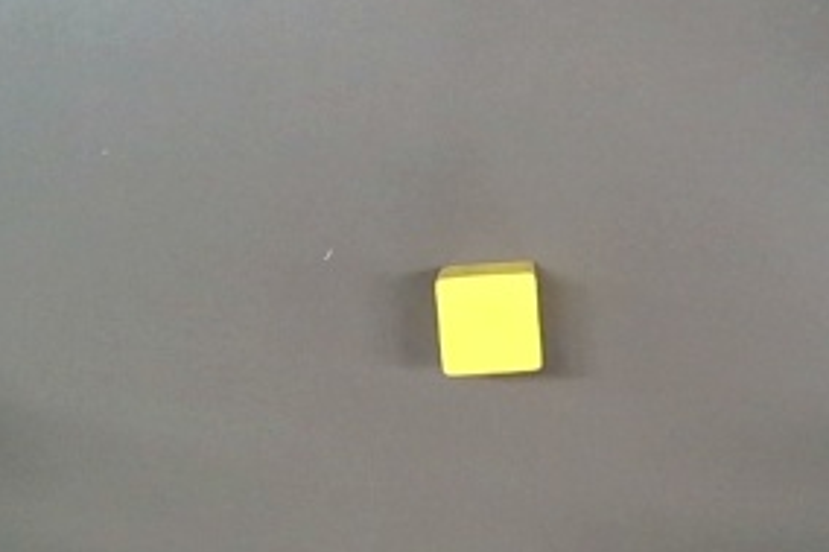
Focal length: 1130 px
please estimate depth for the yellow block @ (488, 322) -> 56.0 centimetres
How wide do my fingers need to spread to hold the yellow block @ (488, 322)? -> 5.3 centimetres
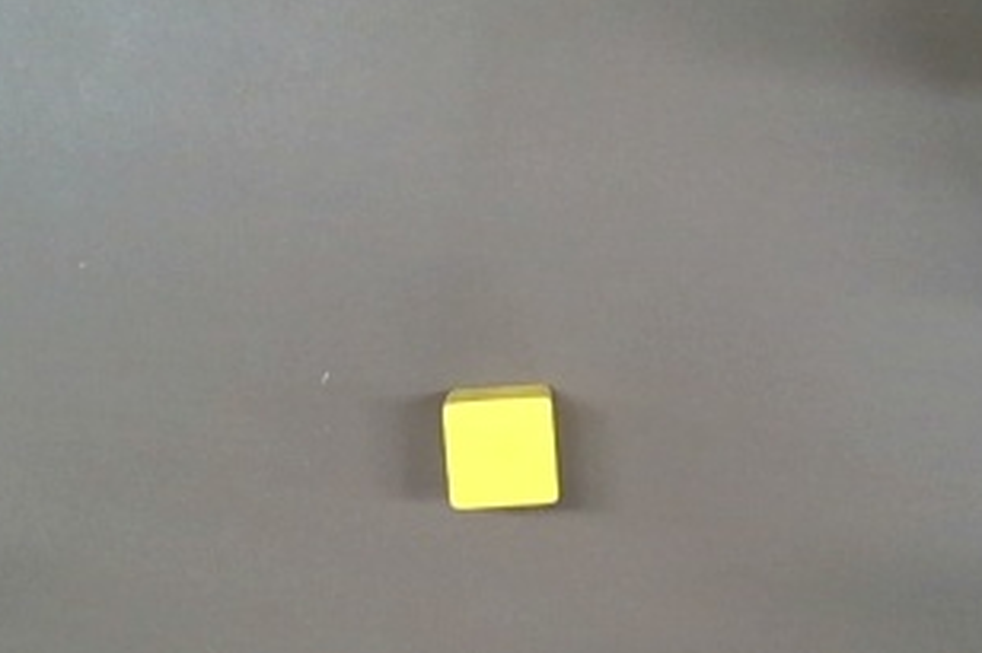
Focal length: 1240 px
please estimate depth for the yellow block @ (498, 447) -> 56.0 centimetres
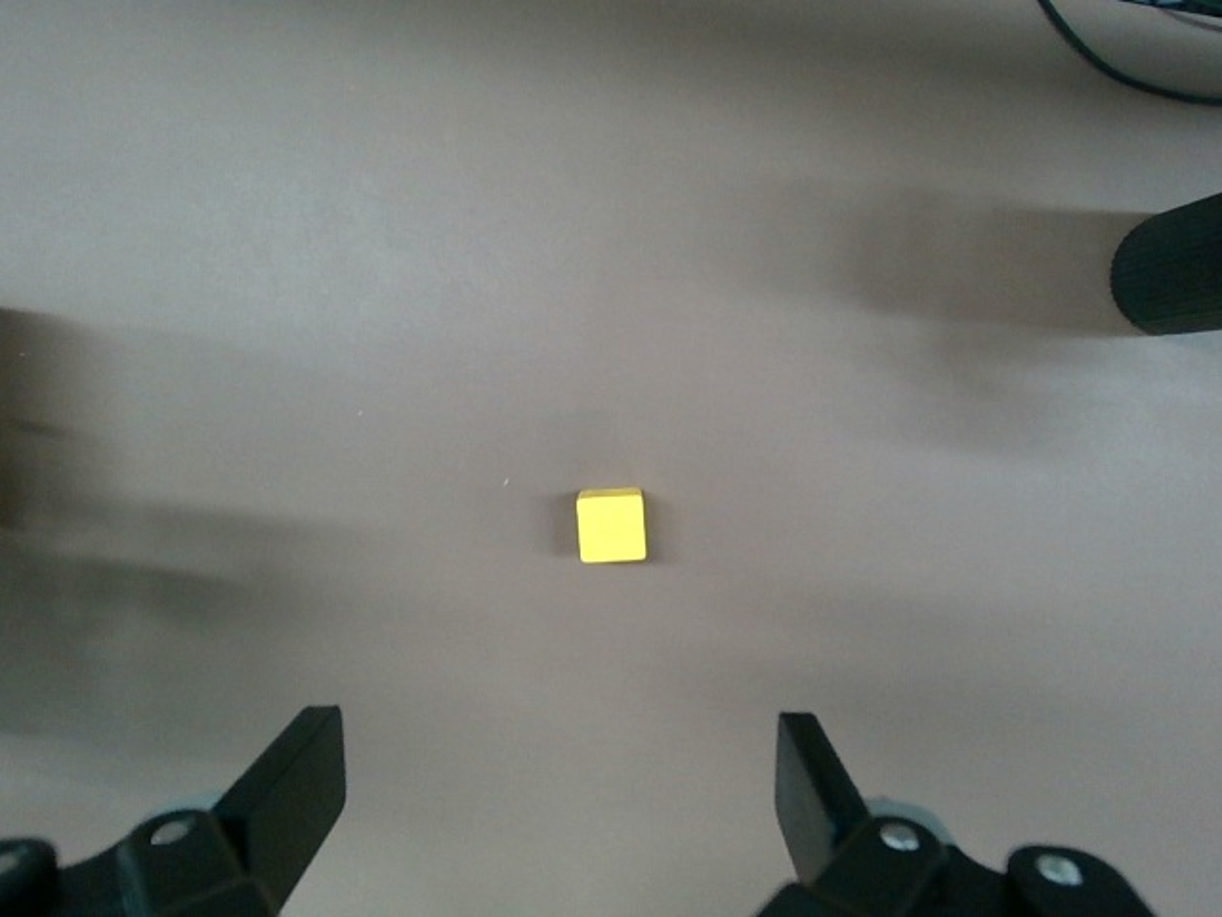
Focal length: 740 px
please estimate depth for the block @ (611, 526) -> 55.8 centimetres
